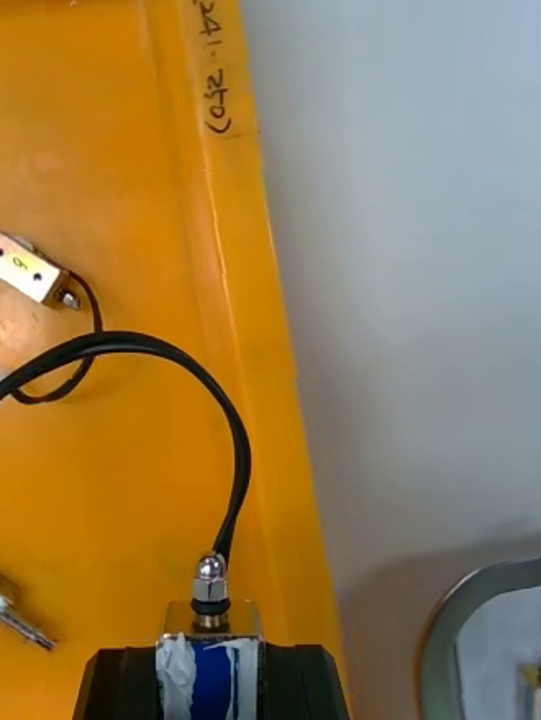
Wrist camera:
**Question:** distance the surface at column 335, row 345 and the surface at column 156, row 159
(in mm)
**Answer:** 94

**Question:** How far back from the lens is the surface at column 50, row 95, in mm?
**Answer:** 223

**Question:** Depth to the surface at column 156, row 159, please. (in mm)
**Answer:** 230

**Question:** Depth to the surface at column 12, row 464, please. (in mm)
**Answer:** 226

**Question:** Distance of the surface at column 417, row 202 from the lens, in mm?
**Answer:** 248

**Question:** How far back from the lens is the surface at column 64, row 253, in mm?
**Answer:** 226

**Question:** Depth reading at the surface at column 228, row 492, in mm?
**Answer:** 239

